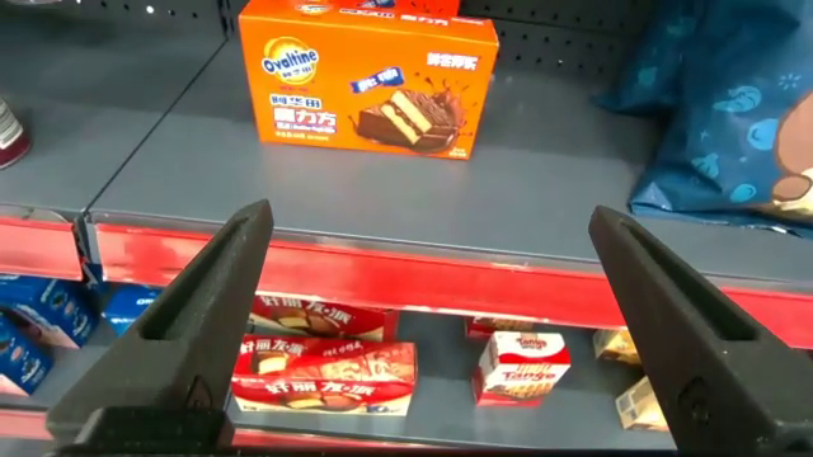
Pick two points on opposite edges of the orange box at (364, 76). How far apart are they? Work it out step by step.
Physical size: about 17.5 cm
Opposite edges: (247, 66), (486, 88)
Apparent size = sqrt((486 - 247)^2 + (88 - 66)^2) = 240 px
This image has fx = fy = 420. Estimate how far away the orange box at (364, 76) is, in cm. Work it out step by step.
Depth = focal length * physical size / apparent size = 420 * 17.5 / 240 = 30.6 cm
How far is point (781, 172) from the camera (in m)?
0.288
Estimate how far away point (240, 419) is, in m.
0.585
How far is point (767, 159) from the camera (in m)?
0.286
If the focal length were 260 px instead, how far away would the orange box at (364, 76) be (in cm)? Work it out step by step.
Depth = focal length * physical size / apparent size = 260 * 17.5 / 240 = 19.0 cm
